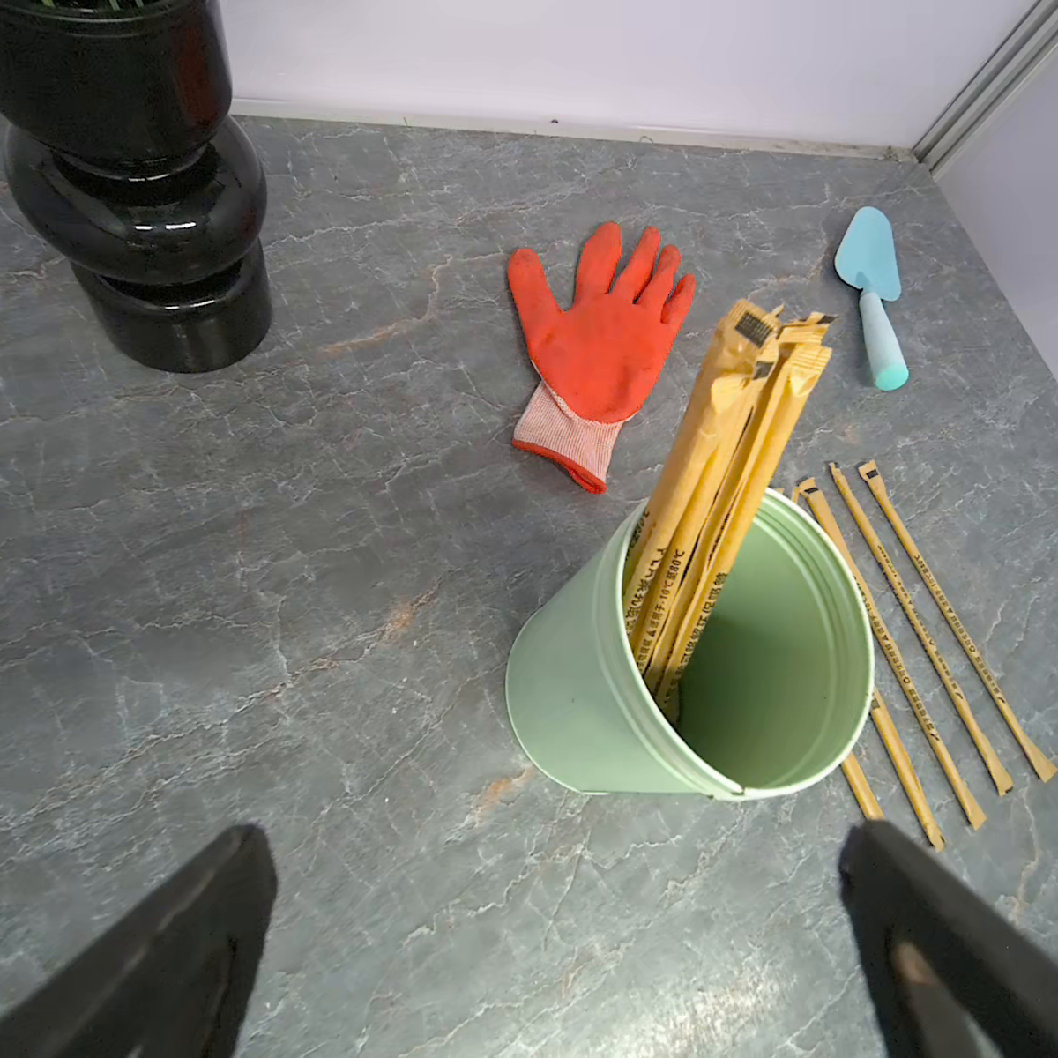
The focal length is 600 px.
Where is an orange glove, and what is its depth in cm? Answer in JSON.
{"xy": [600, 346], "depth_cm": 42.6}
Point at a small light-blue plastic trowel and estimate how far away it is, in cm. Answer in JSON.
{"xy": [865, 258], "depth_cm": 56.3}
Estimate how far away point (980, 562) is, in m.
0.476
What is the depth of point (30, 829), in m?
0.250
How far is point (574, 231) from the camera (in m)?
0.479
